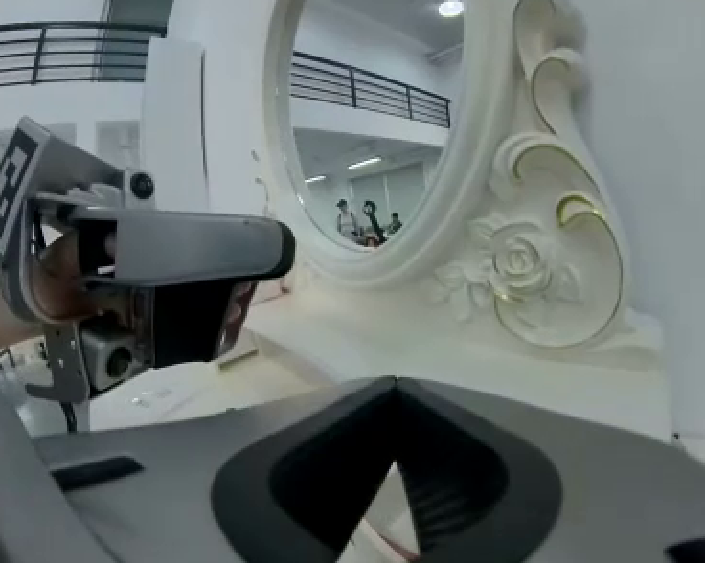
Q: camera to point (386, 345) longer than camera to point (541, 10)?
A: Yes
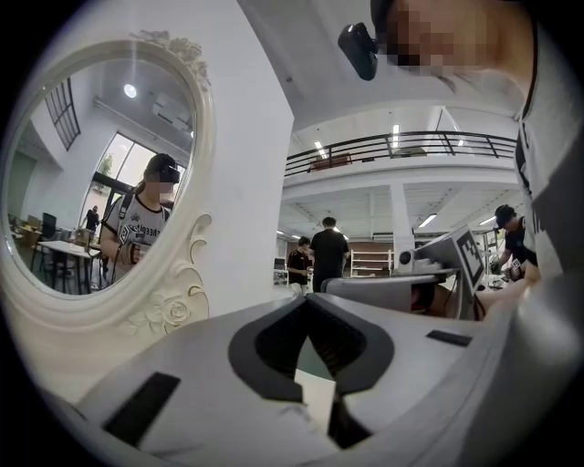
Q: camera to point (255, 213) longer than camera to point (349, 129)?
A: No
